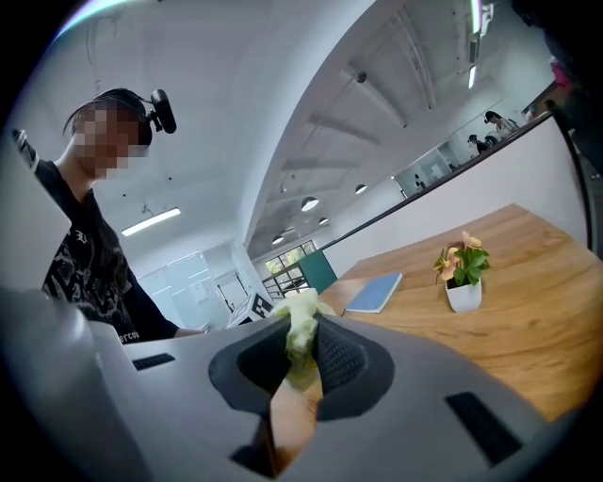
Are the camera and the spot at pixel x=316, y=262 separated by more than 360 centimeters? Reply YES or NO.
NO
